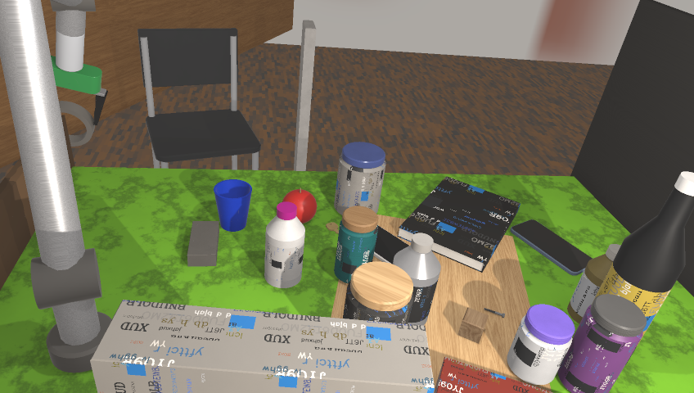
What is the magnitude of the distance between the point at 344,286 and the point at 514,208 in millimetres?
429

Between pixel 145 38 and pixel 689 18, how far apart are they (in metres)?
1.948

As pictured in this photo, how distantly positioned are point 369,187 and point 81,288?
513 mm

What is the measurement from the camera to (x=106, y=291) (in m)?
0.767

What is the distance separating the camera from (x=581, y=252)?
97.0cm

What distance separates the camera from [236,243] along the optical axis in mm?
895

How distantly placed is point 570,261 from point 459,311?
0.271 meters

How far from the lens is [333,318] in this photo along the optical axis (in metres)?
0.360

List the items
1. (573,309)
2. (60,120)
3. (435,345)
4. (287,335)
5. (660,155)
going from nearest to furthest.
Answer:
(287,335)
(60,120)
(435,345)
(573,309)
(660,155)

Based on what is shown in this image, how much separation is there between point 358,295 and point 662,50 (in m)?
0.798

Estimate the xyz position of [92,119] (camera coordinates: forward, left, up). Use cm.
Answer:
(105.0, 51.8, 15.6)

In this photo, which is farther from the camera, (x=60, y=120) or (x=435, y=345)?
(x=435, y=345)

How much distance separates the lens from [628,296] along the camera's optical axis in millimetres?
684

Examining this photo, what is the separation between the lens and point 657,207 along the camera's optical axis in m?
0.990

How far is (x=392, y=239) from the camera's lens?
940 millimetres

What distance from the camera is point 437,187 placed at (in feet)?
3.574

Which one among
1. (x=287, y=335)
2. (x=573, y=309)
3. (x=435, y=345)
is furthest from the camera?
(x=573, y=309)

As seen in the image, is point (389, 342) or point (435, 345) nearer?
point (389, 342)

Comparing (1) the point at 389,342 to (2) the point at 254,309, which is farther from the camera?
(2) the point at 254,309

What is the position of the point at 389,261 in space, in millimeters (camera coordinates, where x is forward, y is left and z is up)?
(885, -72, -112)

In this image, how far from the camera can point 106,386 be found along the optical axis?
0.324 meters

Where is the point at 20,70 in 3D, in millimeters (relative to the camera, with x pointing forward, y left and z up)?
(527, 334, 129)

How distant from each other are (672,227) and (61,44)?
988mm
